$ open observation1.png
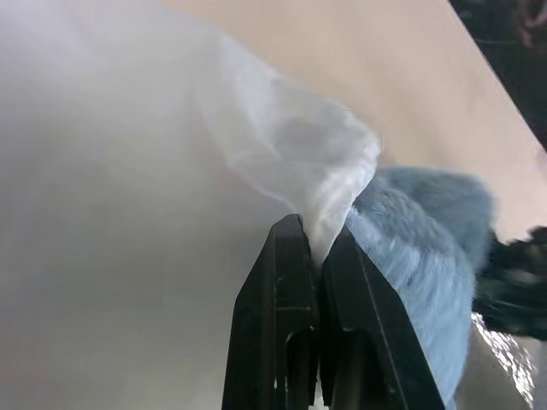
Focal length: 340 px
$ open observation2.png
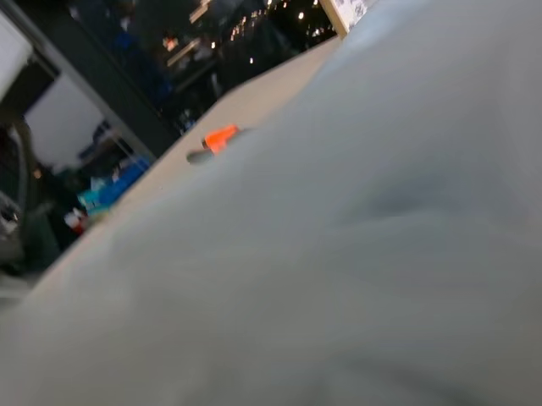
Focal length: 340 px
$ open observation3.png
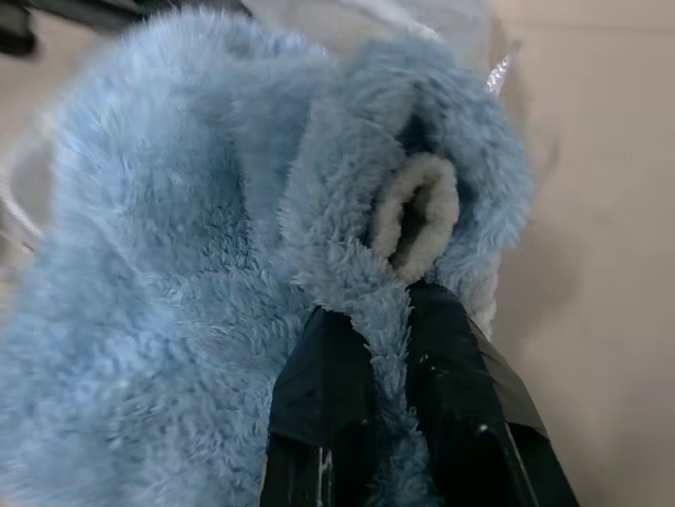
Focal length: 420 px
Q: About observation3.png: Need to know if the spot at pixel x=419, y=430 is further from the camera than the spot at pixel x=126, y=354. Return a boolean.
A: False
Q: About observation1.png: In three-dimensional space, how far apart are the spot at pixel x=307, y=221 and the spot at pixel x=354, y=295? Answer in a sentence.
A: I get 2.1 cm.
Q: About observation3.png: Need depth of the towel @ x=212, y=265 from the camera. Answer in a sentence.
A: The towel @ x=212, y=265 sits about 8.5 cm away.
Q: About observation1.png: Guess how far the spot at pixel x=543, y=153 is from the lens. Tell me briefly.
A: About 48.9 cm from the camera.
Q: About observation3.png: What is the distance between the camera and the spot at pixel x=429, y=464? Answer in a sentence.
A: It's 6.2 cm away.
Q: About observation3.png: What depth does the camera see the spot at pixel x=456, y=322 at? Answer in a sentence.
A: That's 6.7 cm.
